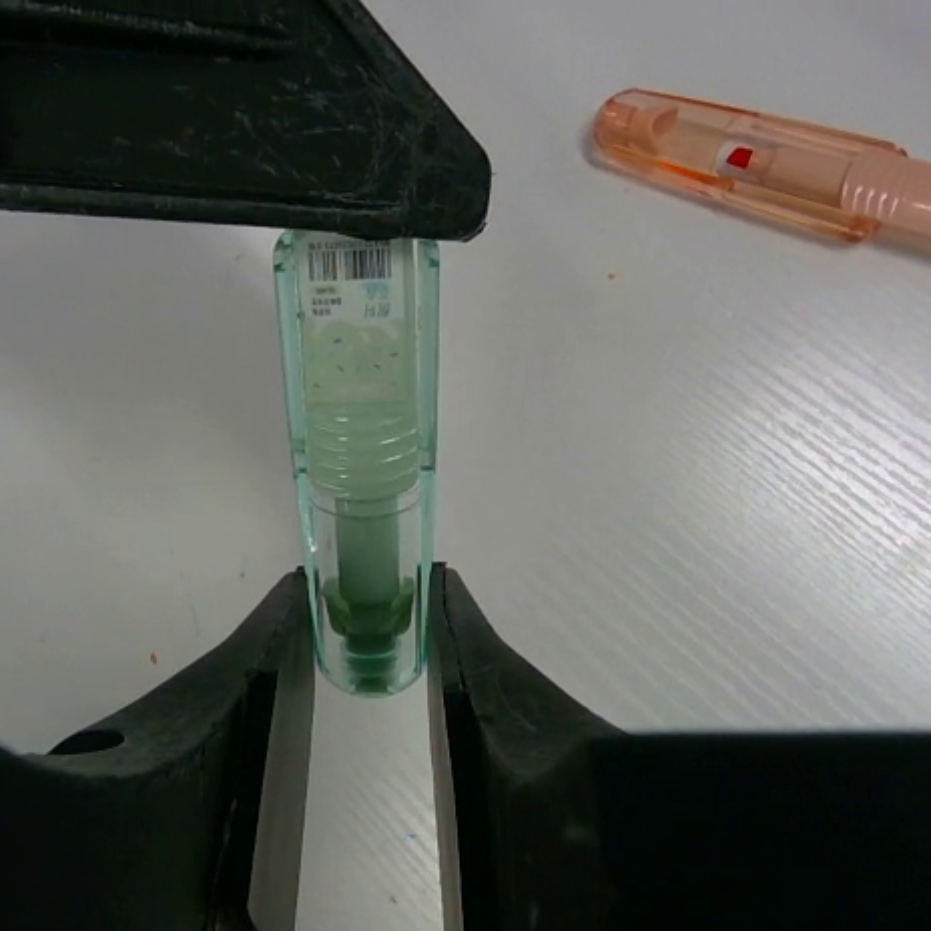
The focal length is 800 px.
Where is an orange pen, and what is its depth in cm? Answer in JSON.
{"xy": [845, 185], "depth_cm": 21.1}
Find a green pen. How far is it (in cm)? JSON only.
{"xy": [354, 299], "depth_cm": 12.2}
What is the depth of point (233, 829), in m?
0.075
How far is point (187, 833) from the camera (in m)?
0.059
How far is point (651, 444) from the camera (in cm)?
22.5
